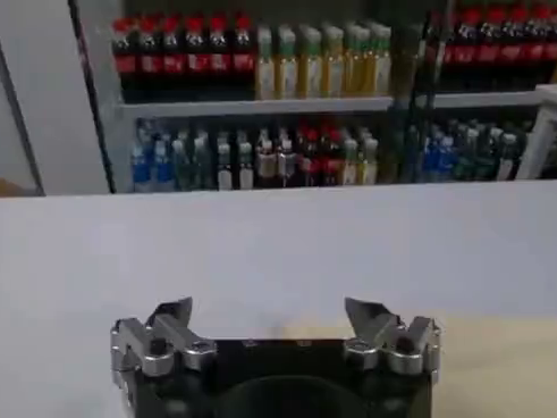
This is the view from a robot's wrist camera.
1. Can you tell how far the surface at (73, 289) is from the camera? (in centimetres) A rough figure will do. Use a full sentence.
The surface at (73, 289) is at a depth of 33 cm.
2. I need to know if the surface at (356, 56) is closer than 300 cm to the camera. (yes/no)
yes
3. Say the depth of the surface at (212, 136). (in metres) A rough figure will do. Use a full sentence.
The surface at (212, 136) sits 1.37 m from the camera.
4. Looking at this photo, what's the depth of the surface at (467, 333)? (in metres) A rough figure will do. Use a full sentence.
From the lens, the surface at (467, 333) is about 0.30 m away.
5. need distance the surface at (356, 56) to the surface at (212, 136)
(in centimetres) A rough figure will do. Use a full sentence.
Taking depth into account, the surface at (356, 56) and the surface at (212, 136) are 56 cm apart.
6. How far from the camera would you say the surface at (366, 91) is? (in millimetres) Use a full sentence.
Looking through the camera, the surface at (366, 91) is about 1232 mm away.
